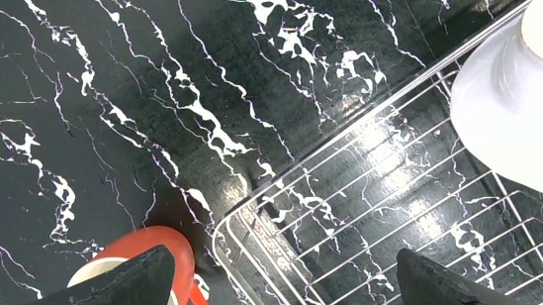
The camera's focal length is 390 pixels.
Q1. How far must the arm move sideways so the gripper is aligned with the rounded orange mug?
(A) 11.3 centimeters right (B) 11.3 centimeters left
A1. (B)

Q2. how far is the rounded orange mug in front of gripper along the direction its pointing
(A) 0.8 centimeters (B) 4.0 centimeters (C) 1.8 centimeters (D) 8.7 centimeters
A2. (D)

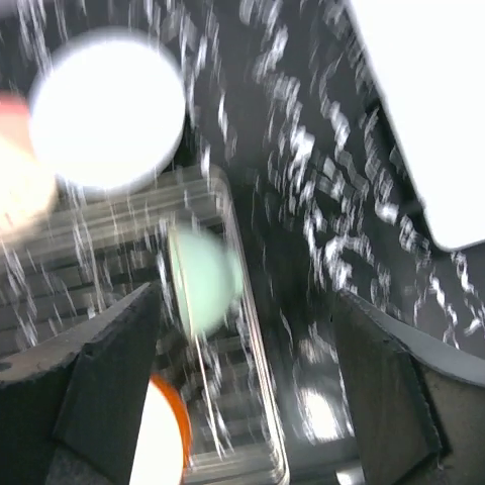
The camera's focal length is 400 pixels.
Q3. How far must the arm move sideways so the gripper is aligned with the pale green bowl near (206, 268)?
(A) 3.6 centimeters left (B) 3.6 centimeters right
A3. (A)

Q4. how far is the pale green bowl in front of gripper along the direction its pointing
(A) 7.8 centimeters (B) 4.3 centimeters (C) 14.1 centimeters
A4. (C)

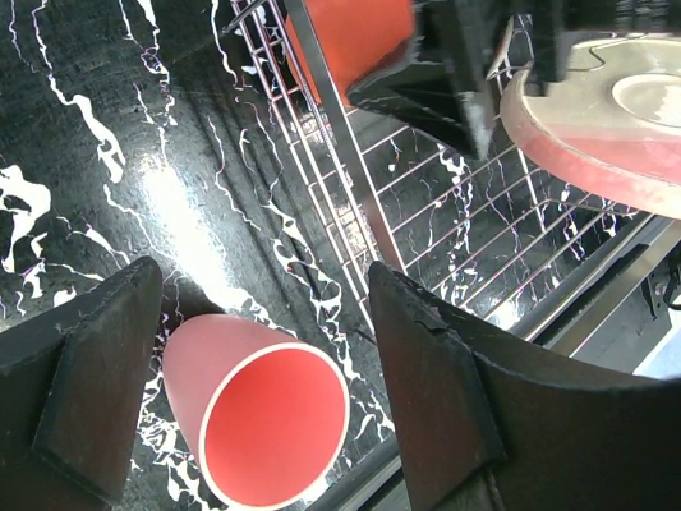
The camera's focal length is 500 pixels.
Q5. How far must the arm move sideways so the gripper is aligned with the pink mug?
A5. 0.7 centimeters left

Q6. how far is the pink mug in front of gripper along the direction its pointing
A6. 2.3 centimeters

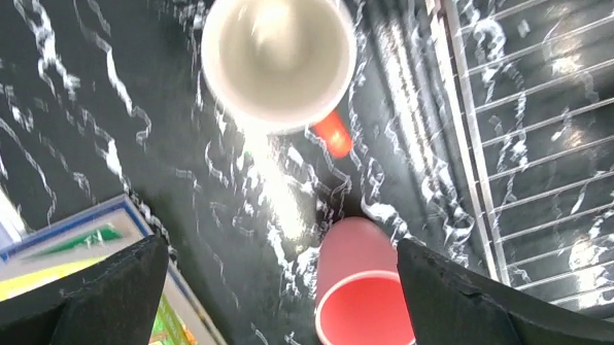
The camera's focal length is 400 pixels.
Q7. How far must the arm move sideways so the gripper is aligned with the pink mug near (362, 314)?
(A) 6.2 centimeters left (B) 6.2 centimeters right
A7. (B)

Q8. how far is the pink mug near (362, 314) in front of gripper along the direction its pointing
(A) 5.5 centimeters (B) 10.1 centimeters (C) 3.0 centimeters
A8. (A)

